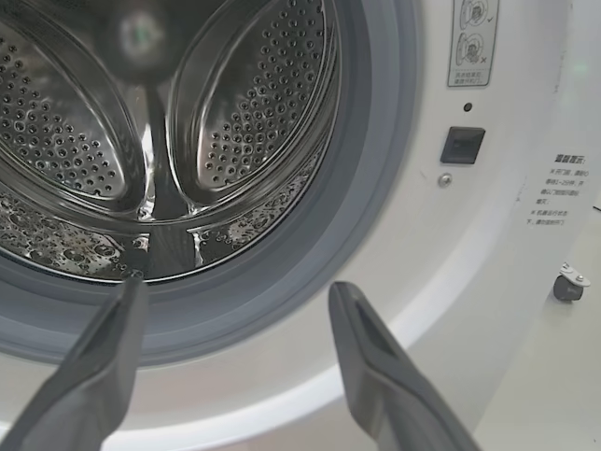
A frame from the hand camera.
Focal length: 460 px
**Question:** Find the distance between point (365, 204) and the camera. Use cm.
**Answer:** 27.8

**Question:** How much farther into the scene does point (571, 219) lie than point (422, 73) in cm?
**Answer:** 5.3

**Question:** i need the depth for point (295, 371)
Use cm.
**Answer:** 32.2

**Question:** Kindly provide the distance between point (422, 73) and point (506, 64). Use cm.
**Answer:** 4.4

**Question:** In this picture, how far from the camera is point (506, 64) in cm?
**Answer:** 25.1

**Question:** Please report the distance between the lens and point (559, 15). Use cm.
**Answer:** 23.3

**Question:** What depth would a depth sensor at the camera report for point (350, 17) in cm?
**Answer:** 23.8

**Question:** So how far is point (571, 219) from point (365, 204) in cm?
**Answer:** 13.1

